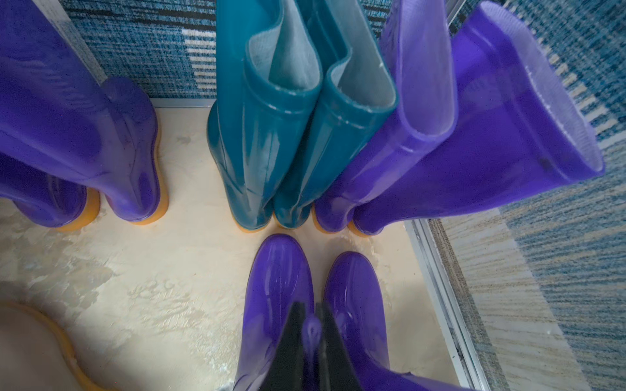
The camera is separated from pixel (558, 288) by 0.27 meters.
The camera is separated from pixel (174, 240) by 0.32 meters.
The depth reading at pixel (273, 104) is 0.12 meters.
